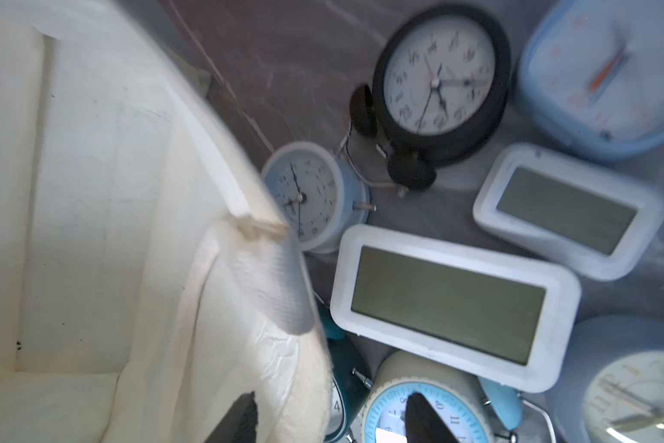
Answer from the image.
The white digital clock @ (454, 301) lands on which side, right or left, if the image is flipped side-to-side?
(A) right (B) left
B
In pixel coordinates with the origin at the top-left and y increasing downward, which has the larger y value: the white digital clock @ (454, 301) or the blue twin-bell alarm clock @ (383, 422)?
(A) the blue twin-bell alarm clock (B) the white digital clock
A
If the white digital clock @ (454, 301) were pushed to the left in the image, would it end up nearer the photo's centre?
(A) no (B) yes
B
